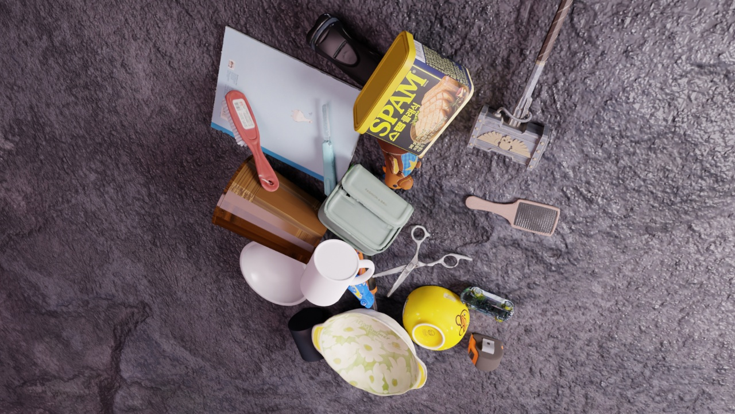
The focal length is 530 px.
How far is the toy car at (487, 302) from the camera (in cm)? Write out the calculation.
Endpoints: (461, 292), (512, 315)
True size ≈ 9.3 cm
Apparent size = √((512 - 461)² + (315 - 292)²) = 56 px
Depth = focal length · true size / apparent size = 530 · 9.3 / 56 = 88.0 cm
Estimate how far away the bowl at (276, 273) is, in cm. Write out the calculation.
Endpoints: (240, 269), (305, 298)
True size ≈ 13.4 cm
Apparent size = √((305 - 240)² + (298 - 269)²) = 71 px
Depth = focal length · true size / apparent size = 530 · 13.4 / 71 = 100.0 cm
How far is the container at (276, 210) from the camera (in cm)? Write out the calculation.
Endpoints: (226, 186), (319, 242)
True size ≈ 18.2 cm
Apparent size = √((319 - 226)² + (242 - 186)²) = 109 px
Depth = focal length · true size / apparent size = 530 · 18.2 / 109 = 88.5 cm
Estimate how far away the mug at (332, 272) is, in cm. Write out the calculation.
Endpoints: (352, 246), (310, 303)
True size ≈ 11.2 cm
Apparent size = √((352 - 310)² + (303 - 246)²) = 71 px
Depth = focal length · true size / apparent size = 530 · 11.2 / 71 = 83.6 cm
